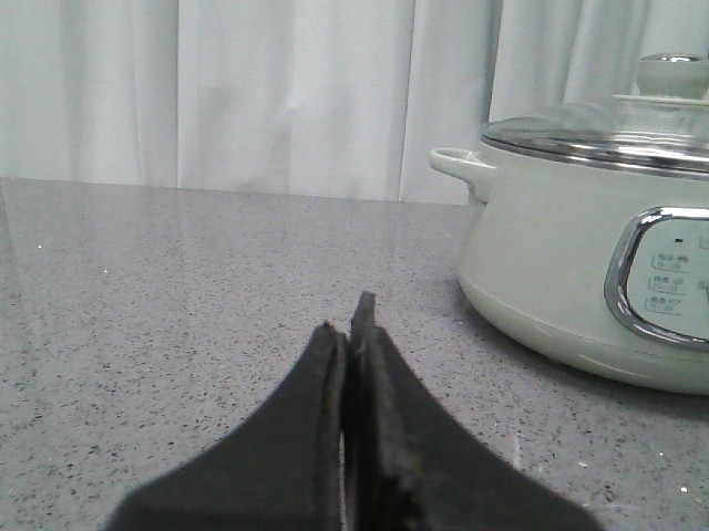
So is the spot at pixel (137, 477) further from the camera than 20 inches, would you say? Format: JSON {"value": false}
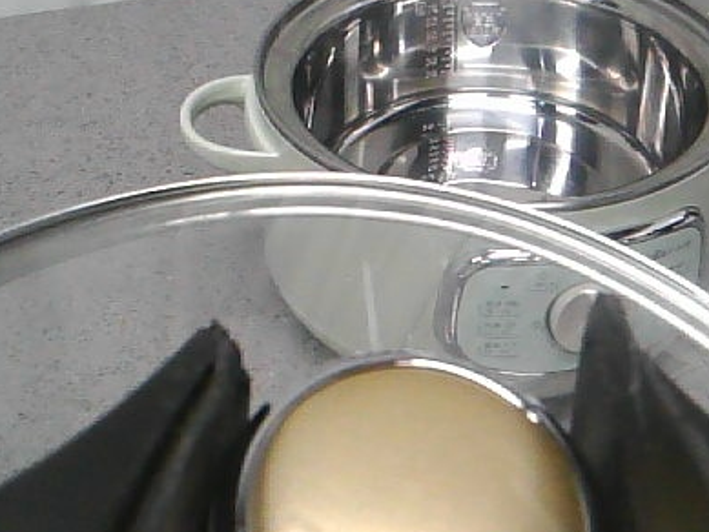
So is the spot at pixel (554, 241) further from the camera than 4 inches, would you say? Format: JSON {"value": true}
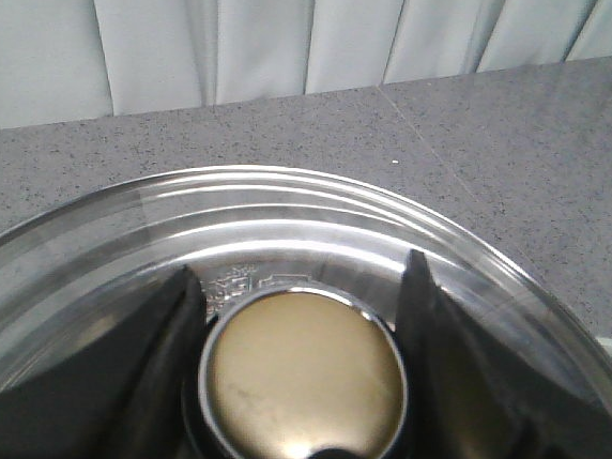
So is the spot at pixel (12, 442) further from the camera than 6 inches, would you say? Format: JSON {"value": false}
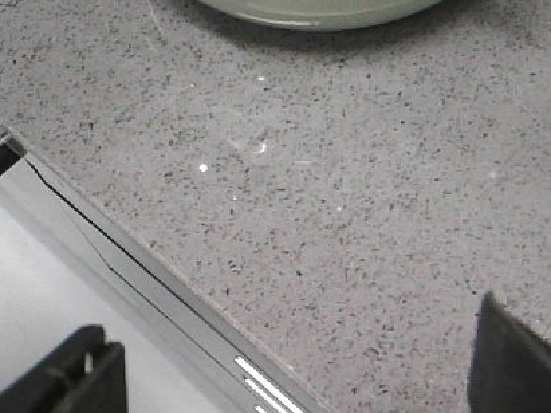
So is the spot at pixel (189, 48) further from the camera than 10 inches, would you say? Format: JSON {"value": true}
